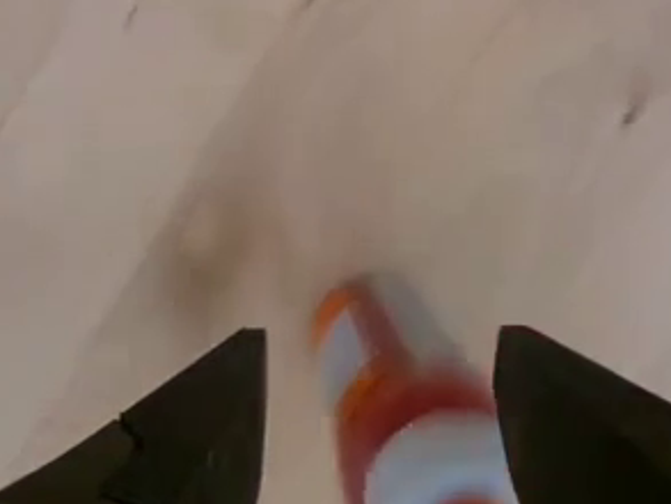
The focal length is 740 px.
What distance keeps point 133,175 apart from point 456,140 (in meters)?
0.086

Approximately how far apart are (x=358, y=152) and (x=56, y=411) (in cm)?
11.0

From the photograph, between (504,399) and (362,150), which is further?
(362,150)

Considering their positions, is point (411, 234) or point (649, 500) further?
point (411, 234)

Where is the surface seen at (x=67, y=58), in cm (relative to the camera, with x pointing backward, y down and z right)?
(-18.2, -4.9, -6.8)

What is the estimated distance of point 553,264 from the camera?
0.212m

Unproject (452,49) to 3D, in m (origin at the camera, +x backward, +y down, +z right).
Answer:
(-0.194, -0.053, 0.030)

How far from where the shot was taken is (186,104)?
0.189 m

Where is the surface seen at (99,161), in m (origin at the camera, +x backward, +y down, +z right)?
(-0.189, -0.024, -0.062)

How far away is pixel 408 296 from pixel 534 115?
0.195ft

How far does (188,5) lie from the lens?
18.3 cm

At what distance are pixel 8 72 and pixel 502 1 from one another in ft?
0.420

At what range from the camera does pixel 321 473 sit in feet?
0.713

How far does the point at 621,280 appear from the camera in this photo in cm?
21.6

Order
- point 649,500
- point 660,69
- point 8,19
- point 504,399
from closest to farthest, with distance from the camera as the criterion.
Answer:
1. point 649,500
2. point 504,399
3. point 8,19
4. point 660,69

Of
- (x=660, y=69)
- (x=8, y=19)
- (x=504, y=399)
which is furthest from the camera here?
(x=660, y=69)

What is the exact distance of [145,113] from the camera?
0.617ft

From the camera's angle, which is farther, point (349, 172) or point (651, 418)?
point (349, 172)

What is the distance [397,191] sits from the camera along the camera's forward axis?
20.1cm

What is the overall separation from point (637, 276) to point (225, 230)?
0.117 metres

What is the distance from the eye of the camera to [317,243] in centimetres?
20.2

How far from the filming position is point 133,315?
200mm

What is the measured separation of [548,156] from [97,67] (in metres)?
0.122
